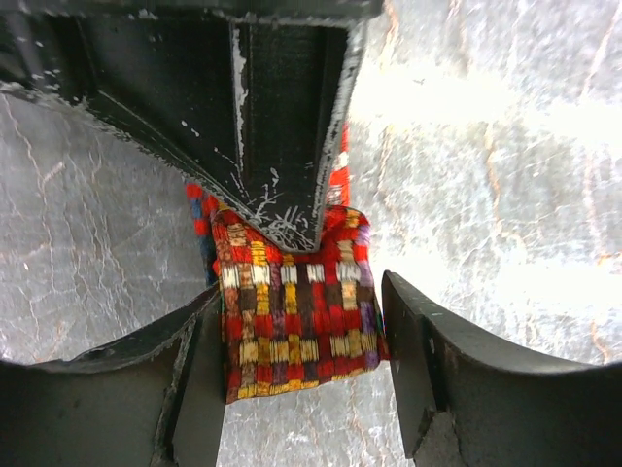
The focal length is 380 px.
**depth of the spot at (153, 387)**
About 6.7 cm.

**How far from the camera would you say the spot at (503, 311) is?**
Looks like 18.7 cm.

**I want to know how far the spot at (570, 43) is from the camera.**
About 16.2 cm from the camera.

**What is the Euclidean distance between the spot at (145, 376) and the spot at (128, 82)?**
~6.3 cm

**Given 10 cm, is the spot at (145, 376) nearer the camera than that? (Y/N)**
Y

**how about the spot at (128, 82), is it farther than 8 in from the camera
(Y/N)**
N

